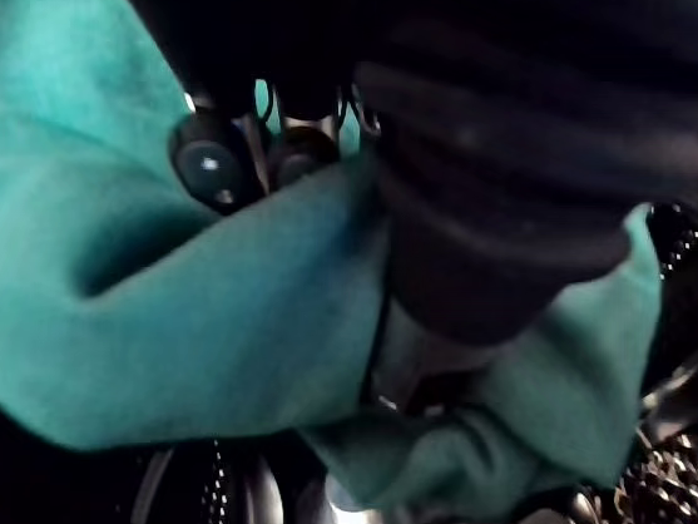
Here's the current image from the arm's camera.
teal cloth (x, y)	(x=202, y=325)
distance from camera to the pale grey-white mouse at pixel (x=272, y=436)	Pale grey-white mouse not found
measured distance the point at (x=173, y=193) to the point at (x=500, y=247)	6 centimeters
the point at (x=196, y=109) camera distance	7 centimeters
